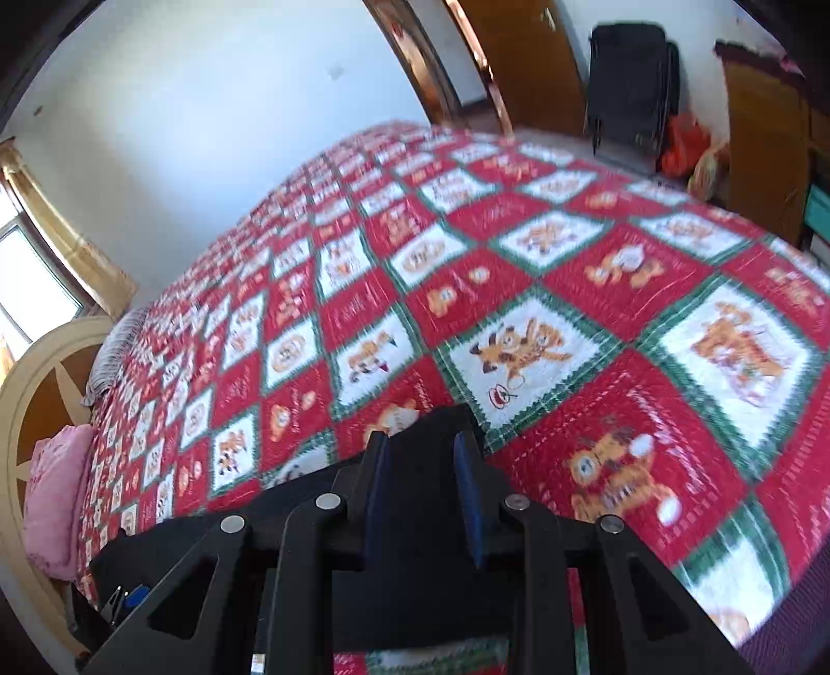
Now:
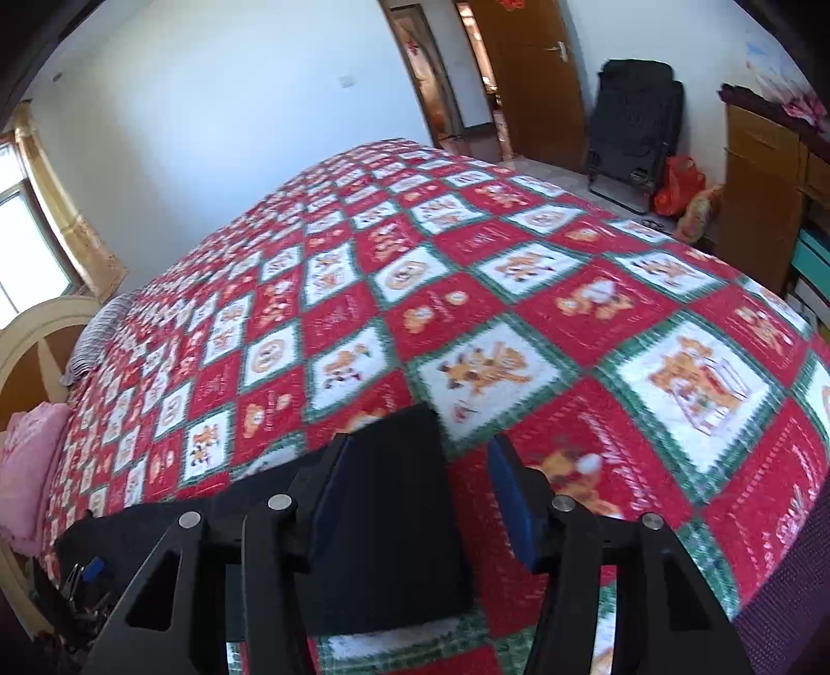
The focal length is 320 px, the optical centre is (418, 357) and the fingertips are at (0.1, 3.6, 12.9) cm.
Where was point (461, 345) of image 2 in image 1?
[492, 325]
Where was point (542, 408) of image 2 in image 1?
[585, 388]
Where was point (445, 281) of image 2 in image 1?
[465, 258]
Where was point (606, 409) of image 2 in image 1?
[654, 385]
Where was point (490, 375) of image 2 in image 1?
[526, 355]
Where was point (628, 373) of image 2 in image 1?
[671, 344]
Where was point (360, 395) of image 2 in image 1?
[389, 386]
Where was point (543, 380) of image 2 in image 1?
[584, 356]
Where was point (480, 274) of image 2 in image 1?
[501, 249]
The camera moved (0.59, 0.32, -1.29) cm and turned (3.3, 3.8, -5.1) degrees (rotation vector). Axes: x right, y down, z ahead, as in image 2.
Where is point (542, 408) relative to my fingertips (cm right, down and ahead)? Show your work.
Same point in image 1: (585, 388)
Lens distortion: too large to triangulate
Depth by eye ≈ 15.9 cm
Right of the camera ≈ 6.6 cm
Down from the camera ≈ 2.7 cm
Offset = (right, down, depth) - fingertips = (6.6, 2.7, 15.9) - (0.1, 3.6, 12.9) = (6.5, -0.9, 3.0) cm
Between the fingers? no
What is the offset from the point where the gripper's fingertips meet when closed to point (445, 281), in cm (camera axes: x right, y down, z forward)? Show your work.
Same point in image 1: (465, 258)
Lens distortion: small
With the camera's turn undone = (465, 258) rotated by (-3.3, -3.8, 5.1) degrees = (451, 282)
Disparity in x = 451 - 445 = 6 px, too small to triangulate
Depth by eye ≈ 31.4 cm
Right of the camera ≈ 2.7 cm
Down from the camera ≈ -7.6 cm
Offset = (right, down, depth) - fingertips = (2.7, -7.6, 31.4) - (0.1, 3.6, 12.9) = (2.6, -11.2, 18.5) cm
Between the fingers? no
